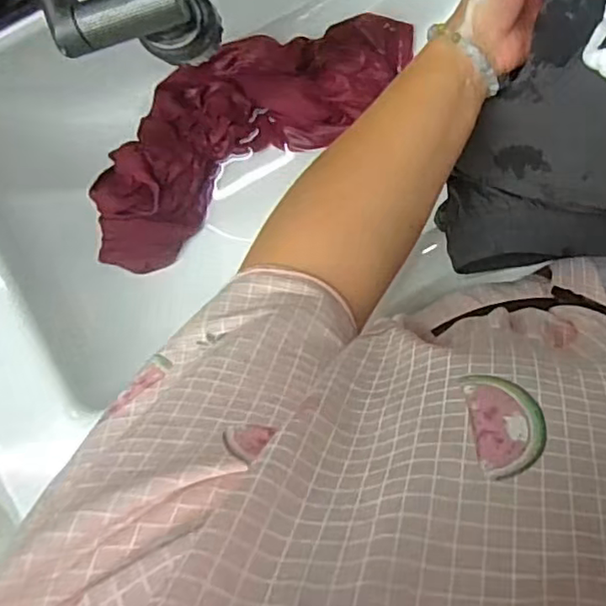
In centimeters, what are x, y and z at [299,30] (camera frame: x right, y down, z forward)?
(-0.1, -29.3, 62.8)

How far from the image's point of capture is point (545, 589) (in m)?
0.171

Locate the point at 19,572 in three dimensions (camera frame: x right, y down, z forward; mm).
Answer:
(-75, 73, 215)

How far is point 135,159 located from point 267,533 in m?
0.506

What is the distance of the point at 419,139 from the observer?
34.8 centimetres

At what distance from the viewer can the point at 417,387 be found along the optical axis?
24.1 centimetres

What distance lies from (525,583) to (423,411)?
0.067m

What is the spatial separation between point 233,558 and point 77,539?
0.052 metres

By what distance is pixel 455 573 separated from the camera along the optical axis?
7.09 inches

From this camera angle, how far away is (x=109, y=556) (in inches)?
8.44

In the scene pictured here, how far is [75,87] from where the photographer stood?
23.92 inches

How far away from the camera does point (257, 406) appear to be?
0.829 feet

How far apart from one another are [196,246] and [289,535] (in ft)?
1.589

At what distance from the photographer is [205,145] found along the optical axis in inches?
25.67

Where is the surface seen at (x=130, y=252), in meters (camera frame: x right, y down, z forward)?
(-0.153, -0.056, 0.639)

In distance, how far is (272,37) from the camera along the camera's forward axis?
628mm
